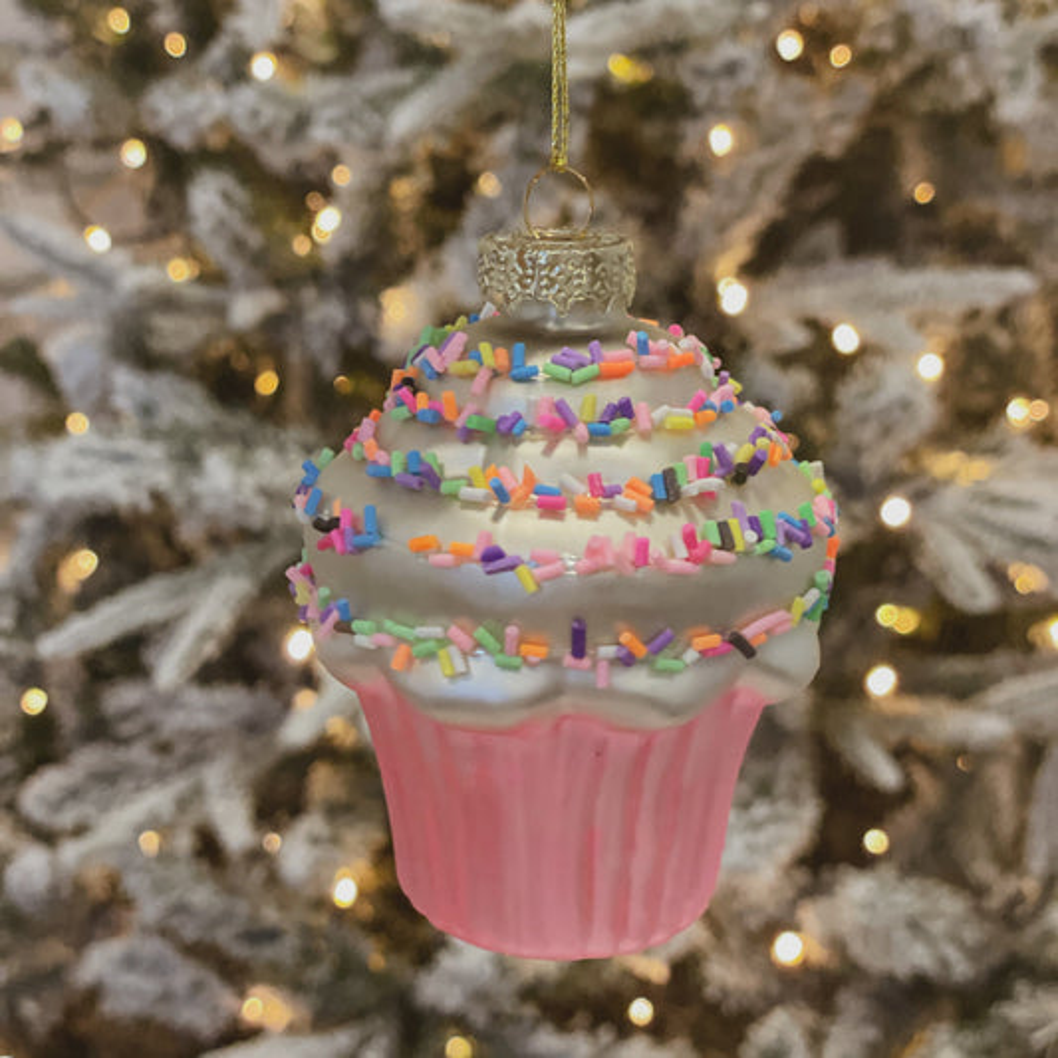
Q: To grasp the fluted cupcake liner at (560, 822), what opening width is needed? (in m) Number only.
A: 0.05
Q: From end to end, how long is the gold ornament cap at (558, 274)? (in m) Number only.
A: 0.02
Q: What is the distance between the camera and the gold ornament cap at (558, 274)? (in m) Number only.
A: 0.22
